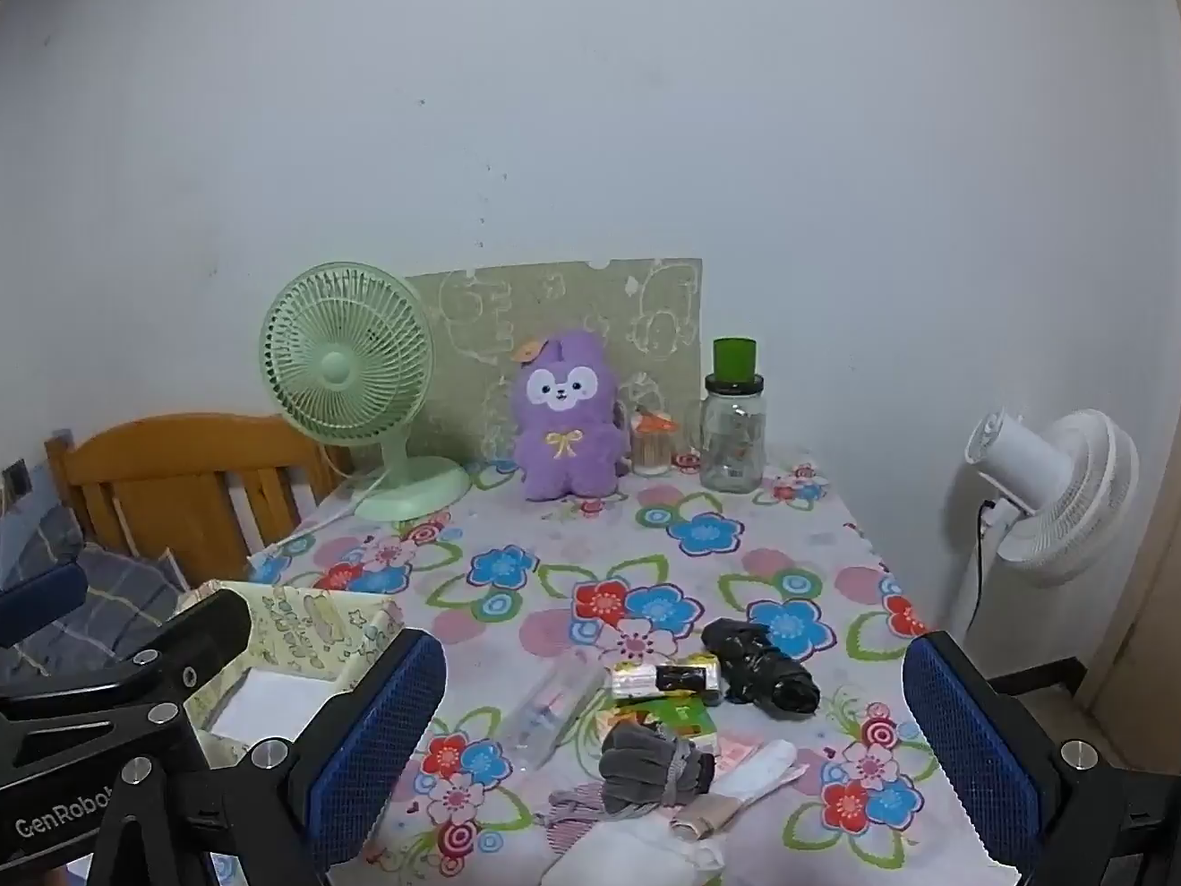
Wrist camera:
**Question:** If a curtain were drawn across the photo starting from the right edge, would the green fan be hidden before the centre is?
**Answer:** no

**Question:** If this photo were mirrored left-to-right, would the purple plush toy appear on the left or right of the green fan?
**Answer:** left

